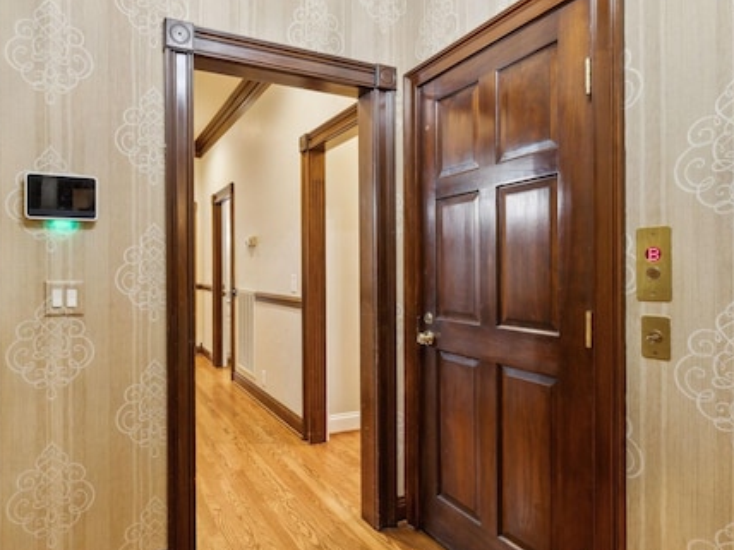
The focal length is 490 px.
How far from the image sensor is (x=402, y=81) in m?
2.33

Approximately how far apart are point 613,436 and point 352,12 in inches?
76.4

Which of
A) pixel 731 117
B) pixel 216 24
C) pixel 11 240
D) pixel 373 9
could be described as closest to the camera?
pixel 731 117

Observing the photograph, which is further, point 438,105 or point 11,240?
point 438,105

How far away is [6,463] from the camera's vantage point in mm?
1506

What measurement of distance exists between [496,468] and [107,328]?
1527 millimetres

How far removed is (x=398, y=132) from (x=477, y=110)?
432 millimetres

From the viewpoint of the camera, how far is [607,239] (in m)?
1.52

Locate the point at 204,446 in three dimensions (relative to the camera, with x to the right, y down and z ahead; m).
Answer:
(-1.08, 1.14, 3.14)

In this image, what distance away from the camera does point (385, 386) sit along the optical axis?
227 centimetres

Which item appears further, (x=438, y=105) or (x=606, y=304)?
(x=438, y=105)

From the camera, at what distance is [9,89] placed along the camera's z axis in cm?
152

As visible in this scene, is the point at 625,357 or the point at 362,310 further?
the point at 362,310

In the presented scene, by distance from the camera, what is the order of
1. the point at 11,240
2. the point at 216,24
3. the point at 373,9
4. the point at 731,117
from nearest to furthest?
the point at 731,117, the point at 11,240, the point at 216,24, the point at 373,9

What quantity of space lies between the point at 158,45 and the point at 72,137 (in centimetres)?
48

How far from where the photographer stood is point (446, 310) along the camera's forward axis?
2143 mm

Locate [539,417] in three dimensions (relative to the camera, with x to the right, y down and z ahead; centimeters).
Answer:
(57, 48, 176)

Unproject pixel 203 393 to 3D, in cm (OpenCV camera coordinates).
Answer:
(-158, 113, 453)

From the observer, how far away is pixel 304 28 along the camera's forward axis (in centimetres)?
210

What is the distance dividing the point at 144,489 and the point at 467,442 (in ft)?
4.17

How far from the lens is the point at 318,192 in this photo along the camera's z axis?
3389 mm

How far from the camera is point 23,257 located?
1.54m

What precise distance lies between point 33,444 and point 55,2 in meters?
1.53
